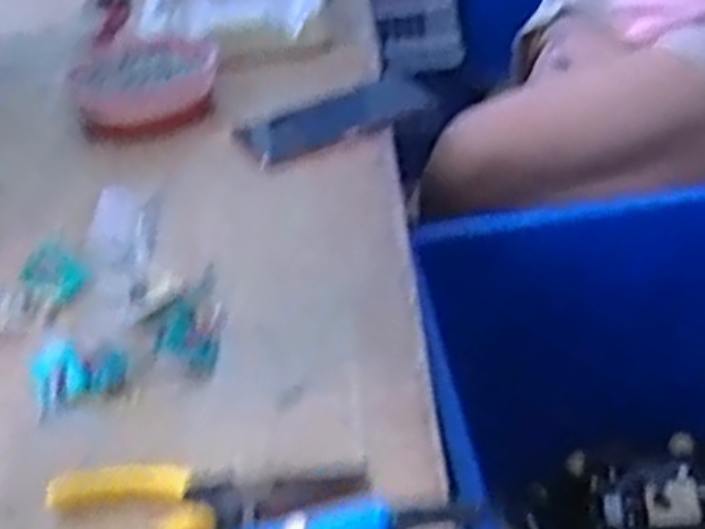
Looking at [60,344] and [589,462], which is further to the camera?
[589,462]

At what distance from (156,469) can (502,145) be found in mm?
696

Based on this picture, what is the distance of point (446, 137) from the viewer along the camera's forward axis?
1.17 meters

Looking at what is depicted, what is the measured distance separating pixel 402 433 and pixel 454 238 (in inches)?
12.97

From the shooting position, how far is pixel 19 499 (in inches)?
24.43

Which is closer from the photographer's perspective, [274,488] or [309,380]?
[274,488]

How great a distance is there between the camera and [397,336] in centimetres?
67.8

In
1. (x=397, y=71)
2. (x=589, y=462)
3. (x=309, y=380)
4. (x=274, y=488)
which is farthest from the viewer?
(x=397, y=71)

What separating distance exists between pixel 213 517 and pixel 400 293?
216 millimetres

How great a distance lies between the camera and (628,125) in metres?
1.24

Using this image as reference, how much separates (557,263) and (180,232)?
30.9 cm

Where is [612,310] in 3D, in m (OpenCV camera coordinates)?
(0.220, 0.039, 0.965)

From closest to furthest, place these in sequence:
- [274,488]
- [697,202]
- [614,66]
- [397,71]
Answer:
[274,488], [697,202], [614,66], [397,71]

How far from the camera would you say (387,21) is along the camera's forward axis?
1.82 meters

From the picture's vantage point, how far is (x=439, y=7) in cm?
178.0

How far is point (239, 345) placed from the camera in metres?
0.70

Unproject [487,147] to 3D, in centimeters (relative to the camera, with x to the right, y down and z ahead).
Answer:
(14.0, -12.2, 119.3)

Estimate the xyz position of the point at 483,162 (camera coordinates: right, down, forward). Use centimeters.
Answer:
(13.8, -10.7, 120.2)

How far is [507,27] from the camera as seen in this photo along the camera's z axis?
1.80 meters

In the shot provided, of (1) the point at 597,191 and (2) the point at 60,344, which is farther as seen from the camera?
(1) the point at 597,191

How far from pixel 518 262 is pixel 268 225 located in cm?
22.2

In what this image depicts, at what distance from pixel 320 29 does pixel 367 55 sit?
2.25 inches

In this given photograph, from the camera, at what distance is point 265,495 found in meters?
0.57
